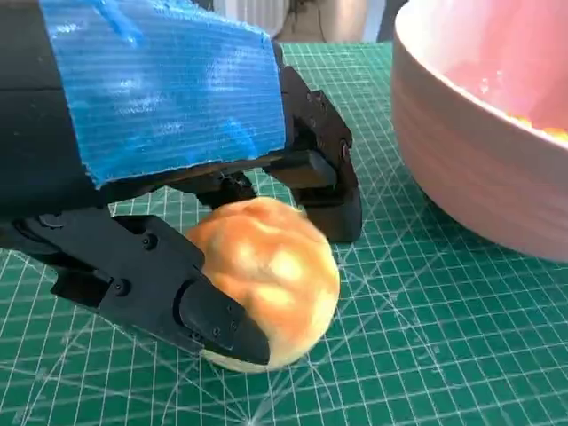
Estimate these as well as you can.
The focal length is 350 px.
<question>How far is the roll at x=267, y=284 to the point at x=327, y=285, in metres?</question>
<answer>As the crow flies, the roll at x=267, y=284 to the point at x=327, y=285 is 0.02 metres.</answer>
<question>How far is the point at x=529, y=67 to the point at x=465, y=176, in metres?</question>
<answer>As the crow flies, the point at x=529, y=67 to the point at x=465, y=176 is 0.17 metres.</answer>
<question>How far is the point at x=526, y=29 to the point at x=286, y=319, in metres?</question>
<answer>As the crow flies, the point at x=526, y=29 to the point at x=286, y=319 is 0.27 metres.</answer>
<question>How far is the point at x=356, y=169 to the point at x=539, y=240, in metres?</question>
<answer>As the crow flies, the point at x=356, y=169 to the point at x=539, y=240 is 0.13 metres.</answer>
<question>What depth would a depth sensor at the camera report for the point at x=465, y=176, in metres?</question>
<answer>The camera's distance to the point at x=465, y=176 comes out to 0.15 metres.</answer>
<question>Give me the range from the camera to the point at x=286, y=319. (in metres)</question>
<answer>From the lens, the point at x=286, y=319 is about 0.12 metres away.</answer>
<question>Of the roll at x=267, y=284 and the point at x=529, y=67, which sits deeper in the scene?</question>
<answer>In terms of distance to the camera, between the roll at x=267, y=284 and the point at x=529, y=67 the larger belongs to the point at x=529, y=67.</answer>
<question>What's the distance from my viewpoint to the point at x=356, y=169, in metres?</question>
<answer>The camera sees the point at x=356, y=169 at a depth of 0.25 metres.</answer>
